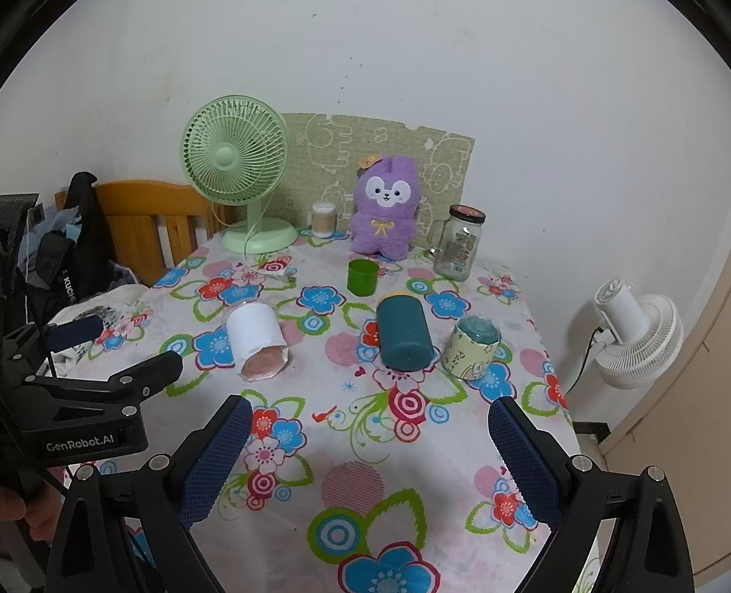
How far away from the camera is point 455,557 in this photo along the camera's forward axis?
0.596 feet

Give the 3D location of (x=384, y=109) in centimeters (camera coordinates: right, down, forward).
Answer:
(3.9, -40.8, 56.1)

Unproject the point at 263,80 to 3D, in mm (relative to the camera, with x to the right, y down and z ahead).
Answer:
(-237, -506, 539)

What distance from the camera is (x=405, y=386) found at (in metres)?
0.35

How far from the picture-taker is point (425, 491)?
0.24 m

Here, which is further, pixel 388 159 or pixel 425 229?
pixel 425 229

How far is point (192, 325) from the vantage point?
397 millimetres

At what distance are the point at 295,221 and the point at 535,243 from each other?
607 millimetres

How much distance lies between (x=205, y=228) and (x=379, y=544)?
33.19 inches

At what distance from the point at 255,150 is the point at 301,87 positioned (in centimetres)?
24.4

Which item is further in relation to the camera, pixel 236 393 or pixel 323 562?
pixel 236 393

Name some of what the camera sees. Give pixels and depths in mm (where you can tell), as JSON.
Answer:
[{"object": "pale patterned cup", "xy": [471, 348], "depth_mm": 340}, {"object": "teal cup", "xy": [405, 336], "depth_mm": 355}, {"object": "glass jar", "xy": [457, 241]}, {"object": "upright green cup", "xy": [363, 277], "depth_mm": 486}]

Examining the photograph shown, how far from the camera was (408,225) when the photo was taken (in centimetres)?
60.7

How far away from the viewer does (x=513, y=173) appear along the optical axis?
1.931ft

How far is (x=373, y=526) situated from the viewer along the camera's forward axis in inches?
8.23

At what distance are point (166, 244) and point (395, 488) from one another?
37.27 inches

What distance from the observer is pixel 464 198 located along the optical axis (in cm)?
64.4

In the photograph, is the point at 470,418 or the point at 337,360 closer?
the point at 470,418
